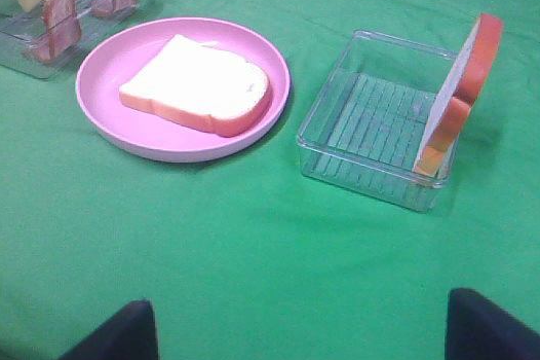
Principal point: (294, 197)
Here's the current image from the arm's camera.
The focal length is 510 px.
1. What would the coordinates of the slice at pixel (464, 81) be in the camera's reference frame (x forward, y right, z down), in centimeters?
(39.5, 13.0, -8.8)
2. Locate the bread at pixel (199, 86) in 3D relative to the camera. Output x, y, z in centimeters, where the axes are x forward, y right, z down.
(50.0, -9.2, -10.6)
